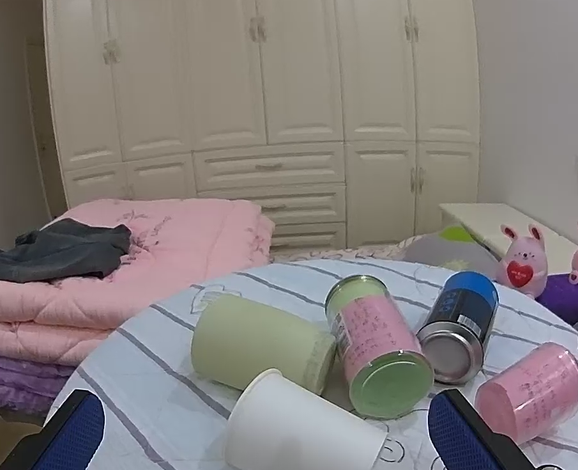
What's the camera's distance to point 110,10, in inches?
Somewhere near 65.9 inches.
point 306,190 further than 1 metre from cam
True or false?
true
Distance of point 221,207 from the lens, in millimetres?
Around 1482 millimetres.
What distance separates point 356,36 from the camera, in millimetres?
Close to 1786 millimetres.
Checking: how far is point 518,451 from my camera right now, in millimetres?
It's 70 millimetres away.
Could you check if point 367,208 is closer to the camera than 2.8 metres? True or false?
true
